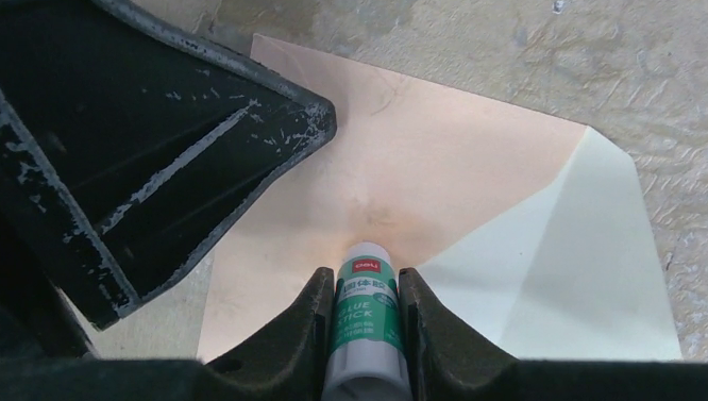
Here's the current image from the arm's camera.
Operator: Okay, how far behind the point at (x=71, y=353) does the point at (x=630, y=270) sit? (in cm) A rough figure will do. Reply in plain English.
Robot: The distance from the camera to the point at (x=630, y=270) exceeds that to the point at (x=71, y=353) by 8 centimeters.
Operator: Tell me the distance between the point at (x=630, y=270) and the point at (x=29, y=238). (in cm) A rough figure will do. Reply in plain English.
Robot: The Euclidean distance from the point at (x=630, y=270) to the point at (x=29, y=238) measures 18 centimeters.
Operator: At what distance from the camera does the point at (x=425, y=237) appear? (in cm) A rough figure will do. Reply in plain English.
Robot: Relative to the camera, the point at (x=425, y=237) sits at a depth of 16 centimeters.
